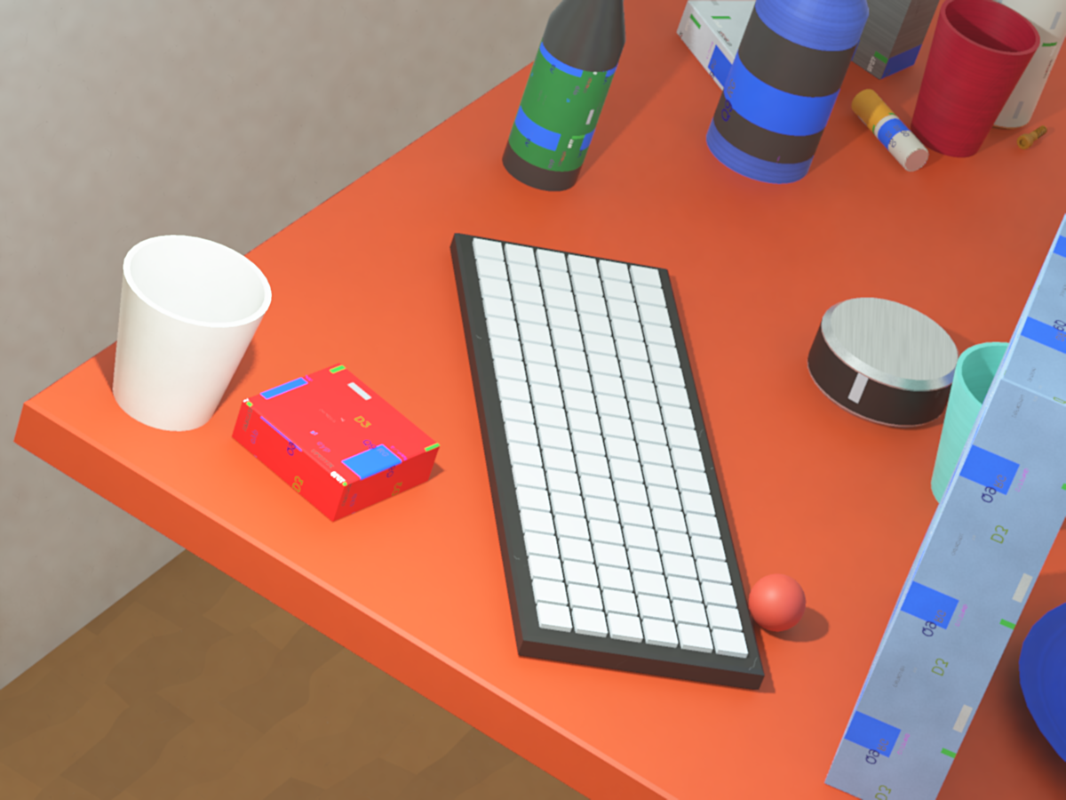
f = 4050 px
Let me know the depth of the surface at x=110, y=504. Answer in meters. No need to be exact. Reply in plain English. Close to 3.3 metres.
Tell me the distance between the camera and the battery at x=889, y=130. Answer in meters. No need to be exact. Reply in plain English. 2.6 metres, roughly.
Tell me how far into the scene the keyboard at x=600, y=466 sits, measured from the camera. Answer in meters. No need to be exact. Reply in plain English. 2.2 metres.
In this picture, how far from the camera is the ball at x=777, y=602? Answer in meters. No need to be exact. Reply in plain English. 2.1 metres, roughly.
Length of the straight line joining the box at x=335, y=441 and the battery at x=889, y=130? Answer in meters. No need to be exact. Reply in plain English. ~0.6 metres
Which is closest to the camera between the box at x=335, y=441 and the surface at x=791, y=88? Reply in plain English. That's the box at x=335, y=441.
